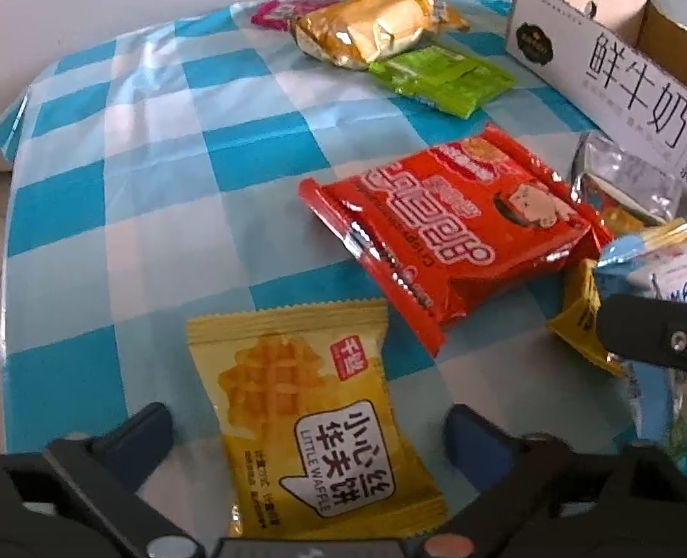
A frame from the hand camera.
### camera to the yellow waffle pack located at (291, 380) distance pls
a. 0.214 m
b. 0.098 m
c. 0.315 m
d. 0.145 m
d

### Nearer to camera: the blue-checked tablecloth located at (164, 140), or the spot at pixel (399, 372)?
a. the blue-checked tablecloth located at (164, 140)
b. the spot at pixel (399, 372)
b

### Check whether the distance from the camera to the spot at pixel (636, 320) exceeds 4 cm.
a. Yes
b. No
a

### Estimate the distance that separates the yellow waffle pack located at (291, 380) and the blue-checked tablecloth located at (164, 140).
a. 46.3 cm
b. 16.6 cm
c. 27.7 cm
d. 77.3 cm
b

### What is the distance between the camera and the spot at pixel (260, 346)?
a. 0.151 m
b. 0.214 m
a

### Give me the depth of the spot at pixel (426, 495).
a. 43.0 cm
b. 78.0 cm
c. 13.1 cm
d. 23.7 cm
c

